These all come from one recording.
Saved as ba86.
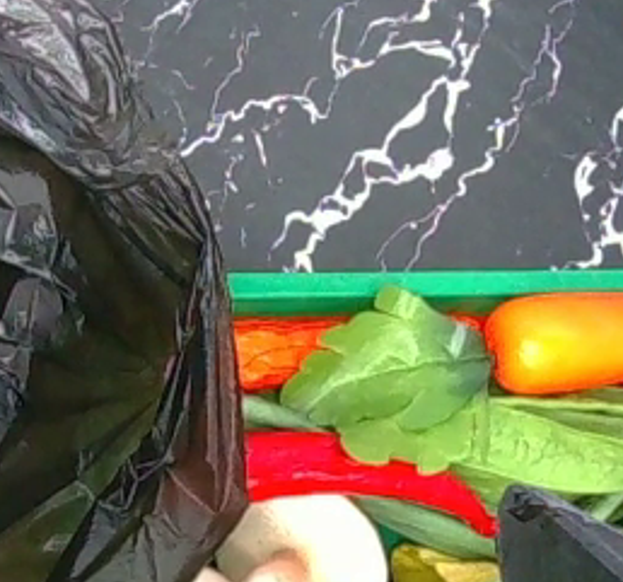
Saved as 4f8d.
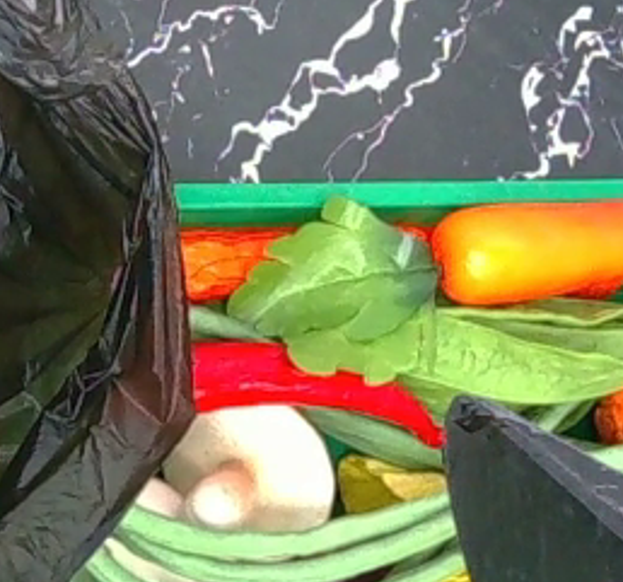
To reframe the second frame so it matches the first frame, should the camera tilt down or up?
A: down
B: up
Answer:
B
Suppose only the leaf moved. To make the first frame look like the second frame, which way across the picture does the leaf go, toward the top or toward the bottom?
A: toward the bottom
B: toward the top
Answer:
B
